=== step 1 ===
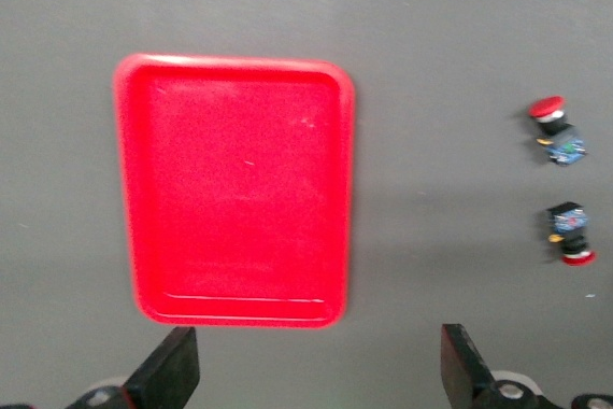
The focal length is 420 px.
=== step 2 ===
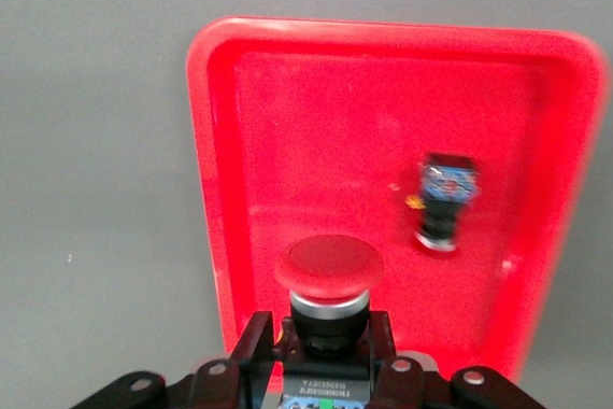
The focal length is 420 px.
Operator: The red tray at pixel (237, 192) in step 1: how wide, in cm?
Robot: Best guess: 27.1 cm.
